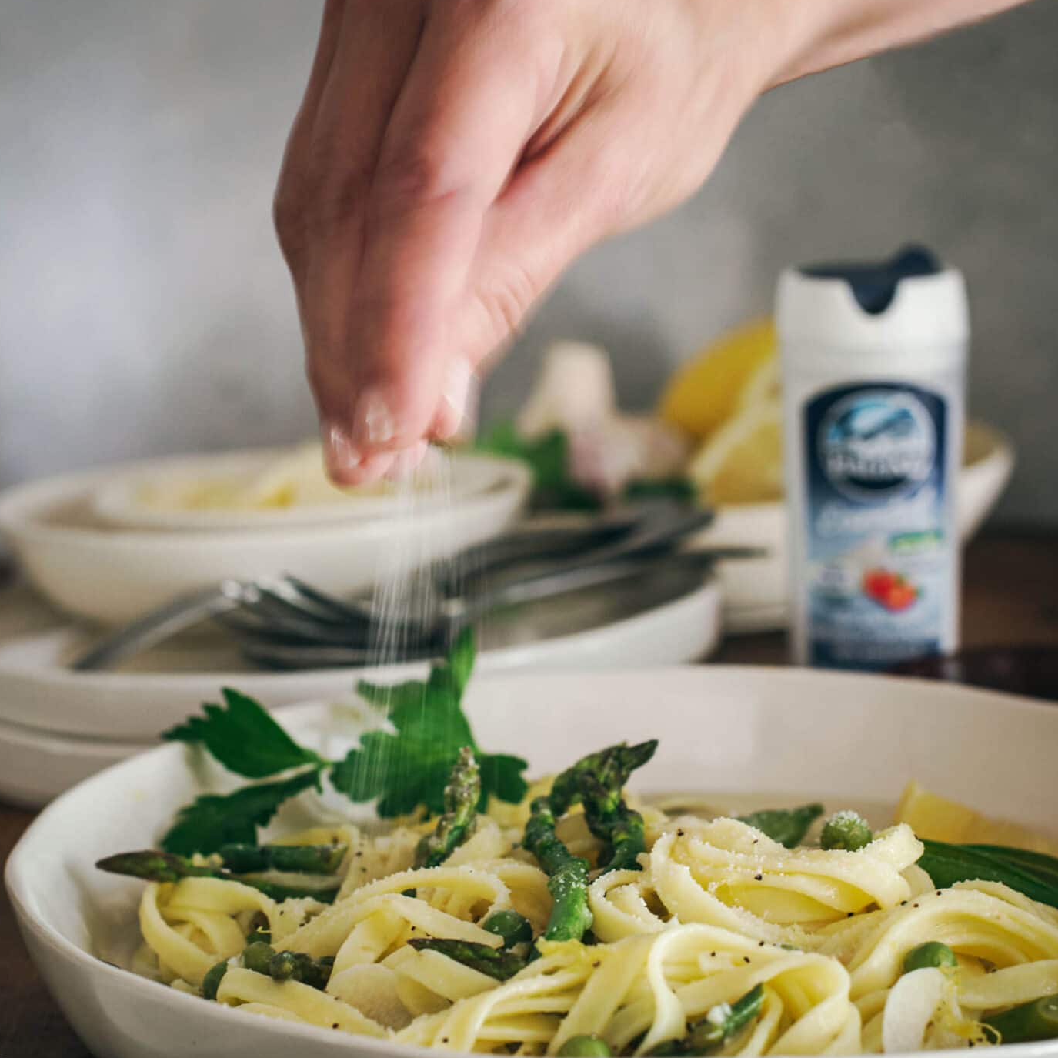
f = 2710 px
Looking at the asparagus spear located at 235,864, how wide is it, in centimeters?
Edge to edge, the asparagus spear located at 235,864 spans 0.9 cm.

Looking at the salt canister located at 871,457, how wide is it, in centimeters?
Edge to edge, the salt canister located at 871,457 spans 5.3 cm.

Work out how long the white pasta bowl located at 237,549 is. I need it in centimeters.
The real-world length of the white pasta bowl located at 237,549 comes to approximately 17.1 cm.

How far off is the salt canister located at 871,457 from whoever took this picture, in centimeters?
The depth of the salt canister located at 871,457 is 81.8 cm.

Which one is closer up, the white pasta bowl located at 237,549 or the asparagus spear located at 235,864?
Between the white pasta bowl located at 237,549 and the asparagus spear located at 235,864, the one closer to the camera is the asparagus spear.

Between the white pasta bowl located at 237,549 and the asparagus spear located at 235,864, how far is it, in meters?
Straight-line distance, the asparagus spear located at 235,864 to the white pasta bowl located at 237,549: 0.238 m.

